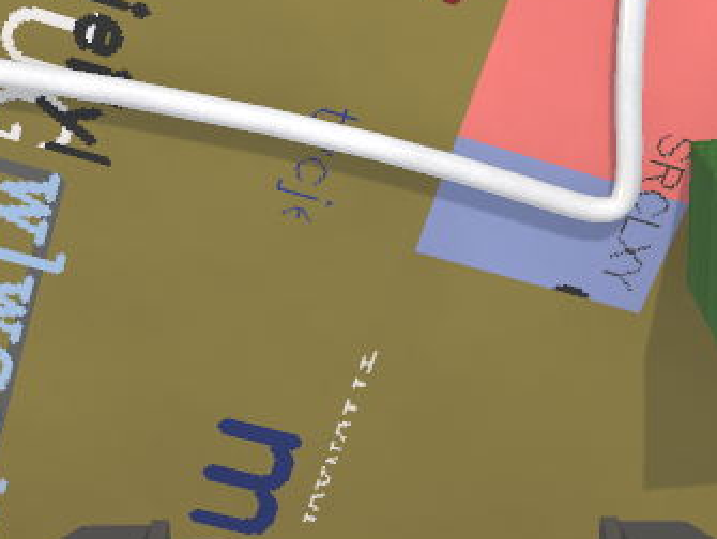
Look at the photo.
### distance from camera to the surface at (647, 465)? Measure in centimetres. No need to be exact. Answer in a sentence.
From the viewpoint of this photo, the surface at (647, 465) is 35 centimeters away.

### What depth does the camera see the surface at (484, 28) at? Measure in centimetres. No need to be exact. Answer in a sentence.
The range from the camera to the surface at (484, 28) is 29 centimeters.

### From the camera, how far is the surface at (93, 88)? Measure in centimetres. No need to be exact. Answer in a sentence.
Relative to the camera, the surface at (93, 88) sits at a depth of 29 centimeters.

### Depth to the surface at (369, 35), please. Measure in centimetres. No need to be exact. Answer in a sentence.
From the viewpoint of this photo, the surface at (369, 35) is 29 centimeters away.

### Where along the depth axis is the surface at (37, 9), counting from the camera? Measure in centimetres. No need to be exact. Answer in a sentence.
Looking through the camera, the surface at (37, 9) is about 29 centimeters away.

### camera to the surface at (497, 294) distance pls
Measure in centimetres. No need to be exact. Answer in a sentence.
In camera coordinates, the surface at (497, 294) has a depth of 32 centimeters.

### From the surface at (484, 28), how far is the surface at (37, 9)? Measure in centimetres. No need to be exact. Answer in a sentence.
A string stretched from the surface at (484, 28) to the surface at (37, 9) would measure 10 centimeters.

